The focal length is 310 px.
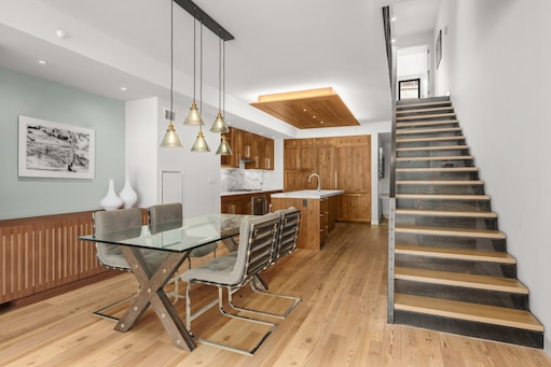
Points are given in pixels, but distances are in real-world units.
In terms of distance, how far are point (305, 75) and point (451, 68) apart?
9.84 ft

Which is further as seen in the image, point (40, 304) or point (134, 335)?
point (40, 304)

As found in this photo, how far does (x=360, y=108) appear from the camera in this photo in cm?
632

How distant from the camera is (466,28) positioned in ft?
14.5

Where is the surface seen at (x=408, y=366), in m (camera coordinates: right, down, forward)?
(0.81, 1.13, 2.01)

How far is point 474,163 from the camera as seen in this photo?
4.03m

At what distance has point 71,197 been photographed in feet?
12.1

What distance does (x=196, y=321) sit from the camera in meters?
2.57

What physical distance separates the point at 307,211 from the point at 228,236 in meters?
2.78

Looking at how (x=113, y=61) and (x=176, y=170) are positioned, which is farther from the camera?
(x=176, y=170)

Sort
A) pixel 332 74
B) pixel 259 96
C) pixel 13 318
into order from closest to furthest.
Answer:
1. pixel 13 318
2. pixel 332 74
3. pixel 259 96

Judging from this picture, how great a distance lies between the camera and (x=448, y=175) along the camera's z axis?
4.03 metres

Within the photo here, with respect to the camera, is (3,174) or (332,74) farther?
(332,74)

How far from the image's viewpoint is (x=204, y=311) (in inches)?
100

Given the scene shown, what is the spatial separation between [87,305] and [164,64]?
2811 mm

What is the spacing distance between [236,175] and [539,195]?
5881mm

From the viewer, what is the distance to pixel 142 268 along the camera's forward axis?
90.7 inches

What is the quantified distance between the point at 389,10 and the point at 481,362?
121 inches

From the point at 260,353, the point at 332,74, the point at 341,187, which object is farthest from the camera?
the point at 341,187

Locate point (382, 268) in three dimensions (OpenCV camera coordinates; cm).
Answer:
(135, 108, 410)

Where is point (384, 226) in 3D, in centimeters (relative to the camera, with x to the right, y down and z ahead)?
(256, 101, 758)

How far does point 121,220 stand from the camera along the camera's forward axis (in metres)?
2.80

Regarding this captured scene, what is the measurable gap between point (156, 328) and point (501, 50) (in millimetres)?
3909
